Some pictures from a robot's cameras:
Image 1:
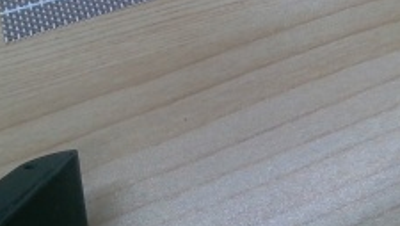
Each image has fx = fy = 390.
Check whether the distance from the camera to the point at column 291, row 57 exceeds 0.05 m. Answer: Yes
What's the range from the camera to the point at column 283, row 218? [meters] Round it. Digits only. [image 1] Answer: 0.10
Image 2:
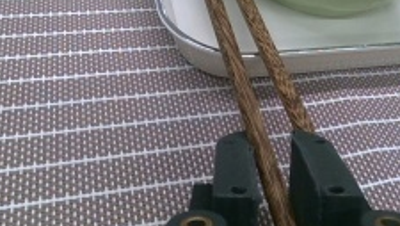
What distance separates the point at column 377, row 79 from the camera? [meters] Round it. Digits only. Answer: 0.16
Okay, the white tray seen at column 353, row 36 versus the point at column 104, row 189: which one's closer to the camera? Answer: point at column 104, row 189
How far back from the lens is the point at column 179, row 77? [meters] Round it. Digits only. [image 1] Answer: 0.12
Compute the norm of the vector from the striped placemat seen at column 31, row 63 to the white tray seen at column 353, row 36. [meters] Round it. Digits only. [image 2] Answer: 0.14
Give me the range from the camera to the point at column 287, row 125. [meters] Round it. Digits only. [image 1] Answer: 0.11
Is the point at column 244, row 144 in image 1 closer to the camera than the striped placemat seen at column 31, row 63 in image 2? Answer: Yes
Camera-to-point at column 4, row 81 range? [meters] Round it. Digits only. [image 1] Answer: 0.13
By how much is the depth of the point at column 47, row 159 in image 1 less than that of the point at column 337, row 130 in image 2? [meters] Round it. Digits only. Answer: 0.06
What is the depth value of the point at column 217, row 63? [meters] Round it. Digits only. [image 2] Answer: 0.14
